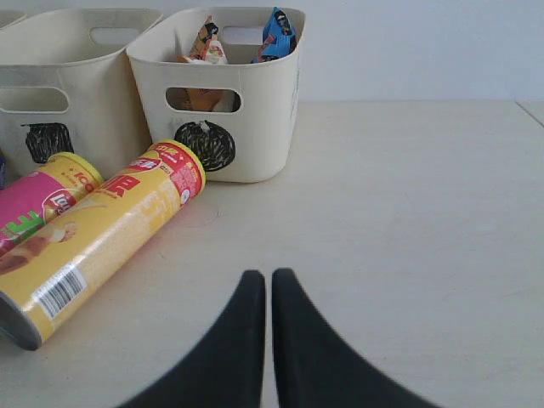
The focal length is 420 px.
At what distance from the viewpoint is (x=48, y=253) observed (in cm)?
29.7

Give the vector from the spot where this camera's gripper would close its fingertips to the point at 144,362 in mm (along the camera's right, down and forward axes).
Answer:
(-90, 94, 183)

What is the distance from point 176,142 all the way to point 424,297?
0.271m

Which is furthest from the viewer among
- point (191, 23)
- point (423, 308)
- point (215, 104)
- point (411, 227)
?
point (191, 23)

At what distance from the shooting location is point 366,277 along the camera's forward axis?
1.200ft

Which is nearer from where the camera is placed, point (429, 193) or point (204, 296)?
point (204, 296)

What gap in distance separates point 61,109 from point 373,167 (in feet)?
1.182

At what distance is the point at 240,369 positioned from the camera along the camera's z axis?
0.070 metres

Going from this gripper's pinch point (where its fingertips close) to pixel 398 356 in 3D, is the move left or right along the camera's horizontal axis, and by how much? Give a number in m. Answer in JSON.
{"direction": "right", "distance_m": 0.092}

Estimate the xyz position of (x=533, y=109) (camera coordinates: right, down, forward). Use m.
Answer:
(0.398, -0.119, 0.643)

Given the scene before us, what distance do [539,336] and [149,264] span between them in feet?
1.054

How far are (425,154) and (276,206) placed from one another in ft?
0.721

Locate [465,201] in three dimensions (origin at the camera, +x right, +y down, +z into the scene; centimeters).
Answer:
(20.9, 1.6, 45.4)

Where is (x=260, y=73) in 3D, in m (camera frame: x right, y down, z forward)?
(-0.010, -0.109, 0.401)

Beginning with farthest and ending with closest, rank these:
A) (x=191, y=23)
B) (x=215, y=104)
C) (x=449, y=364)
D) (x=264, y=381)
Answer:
1. (x=191, y=23)
2. (x=215, y=104)
3. (x=449, y=364)
4. (x=264, y=381)

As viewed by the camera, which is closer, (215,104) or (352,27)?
(215,104)

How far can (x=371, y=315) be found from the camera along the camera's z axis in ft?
1.092

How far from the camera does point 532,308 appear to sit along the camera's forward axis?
0.336 meters

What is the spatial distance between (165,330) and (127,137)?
24.8 centimetres

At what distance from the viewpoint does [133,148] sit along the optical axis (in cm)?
50.3

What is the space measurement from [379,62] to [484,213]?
30.4cm

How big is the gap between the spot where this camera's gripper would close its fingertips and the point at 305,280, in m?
0.251

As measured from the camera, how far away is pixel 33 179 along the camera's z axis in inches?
14.50

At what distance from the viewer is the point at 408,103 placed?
0.671m

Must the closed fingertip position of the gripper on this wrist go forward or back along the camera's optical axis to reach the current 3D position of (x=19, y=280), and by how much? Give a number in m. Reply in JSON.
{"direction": "forward", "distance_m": 0.158}

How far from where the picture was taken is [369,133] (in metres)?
0.591
